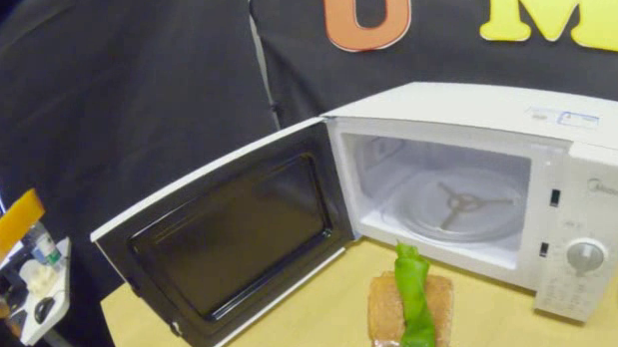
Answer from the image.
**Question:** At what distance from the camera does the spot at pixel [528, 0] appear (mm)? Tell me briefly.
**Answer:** 440 millimeters, roughly.

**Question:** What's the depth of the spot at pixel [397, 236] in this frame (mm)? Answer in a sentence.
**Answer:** The camera is 484 millimeters from the spot at pixel [397, 236].

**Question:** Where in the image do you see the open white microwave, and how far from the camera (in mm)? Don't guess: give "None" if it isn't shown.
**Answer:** [495, 180], 555 millimeters

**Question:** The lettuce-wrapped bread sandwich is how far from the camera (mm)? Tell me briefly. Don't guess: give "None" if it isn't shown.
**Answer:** Roughly 100 millimeters.

